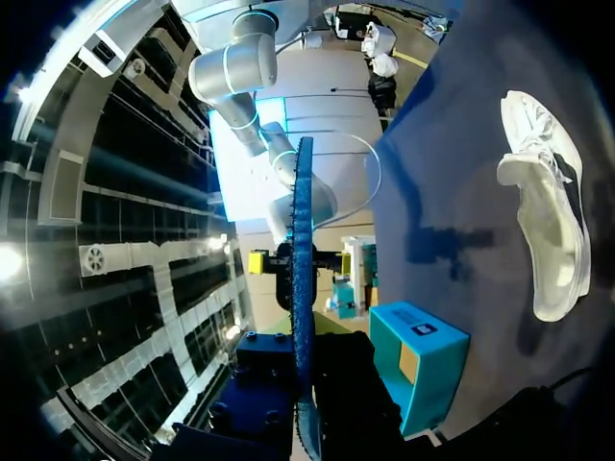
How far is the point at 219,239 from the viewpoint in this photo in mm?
6183

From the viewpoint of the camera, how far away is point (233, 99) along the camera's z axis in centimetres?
36.6

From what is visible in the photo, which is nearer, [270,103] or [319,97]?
[270,103]

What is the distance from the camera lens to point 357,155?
2064mm

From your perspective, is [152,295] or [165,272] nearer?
[152,295]

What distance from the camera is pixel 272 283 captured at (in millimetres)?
2413

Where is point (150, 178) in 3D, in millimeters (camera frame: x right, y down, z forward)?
(-3454, -1280, 3424)

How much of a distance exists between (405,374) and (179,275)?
203.77 inches

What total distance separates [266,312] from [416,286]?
2.269 metres

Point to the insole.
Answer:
(303,279)

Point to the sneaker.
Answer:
[547,231]

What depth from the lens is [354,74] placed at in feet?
6.329

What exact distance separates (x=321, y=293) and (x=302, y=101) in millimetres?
2359

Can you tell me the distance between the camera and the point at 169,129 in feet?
12.384

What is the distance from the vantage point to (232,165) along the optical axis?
158.2cm

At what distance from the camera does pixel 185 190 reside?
15.074 ft

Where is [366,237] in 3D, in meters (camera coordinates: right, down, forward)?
(0.591, 0.020, 1.912)

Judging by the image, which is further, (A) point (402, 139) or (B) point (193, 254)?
(B) point (193, 254)

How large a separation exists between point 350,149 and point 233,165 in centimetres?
124.6
